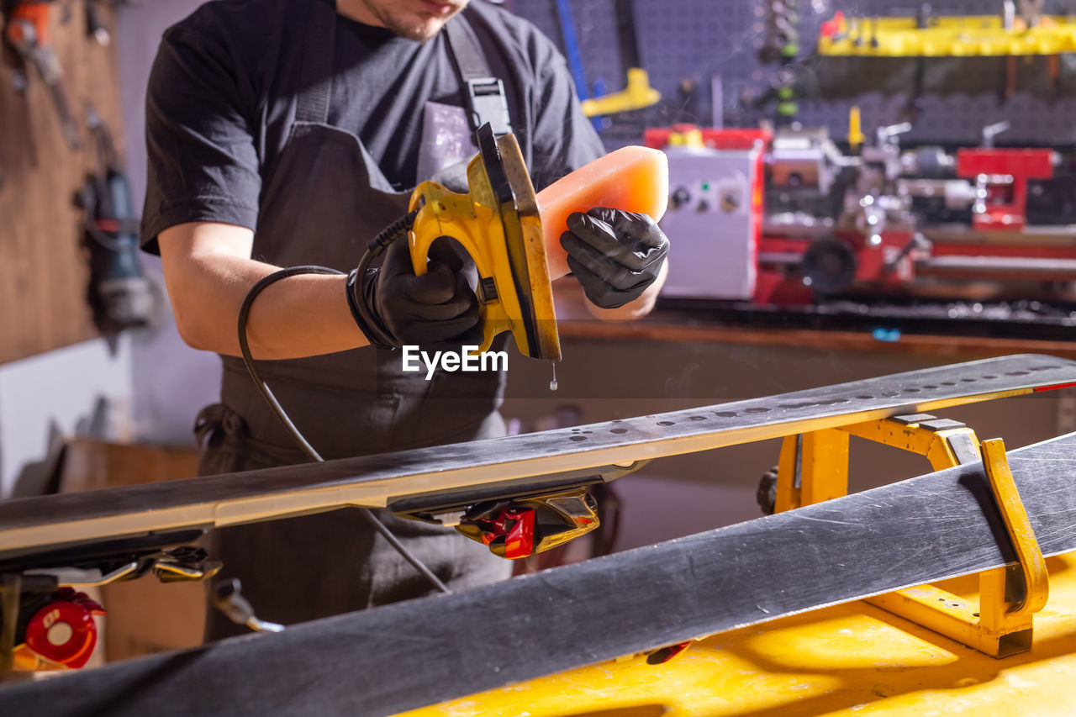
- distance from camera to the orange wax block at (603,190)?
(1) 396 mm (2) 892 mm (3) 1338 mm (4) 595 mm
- (2)
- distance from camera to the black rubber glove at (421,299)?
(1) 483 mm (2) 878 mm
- (2)
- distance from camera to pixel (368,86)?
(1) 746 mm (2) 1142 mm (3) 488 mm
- (2)
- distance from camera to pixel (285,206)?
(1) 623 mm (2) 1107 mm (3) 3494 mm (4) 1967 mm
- (2)
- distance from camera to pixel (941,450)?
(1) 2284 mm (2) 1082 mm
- (2)
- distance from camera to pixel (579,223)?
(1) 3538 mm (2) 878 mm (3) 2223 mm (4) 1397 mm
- (2)
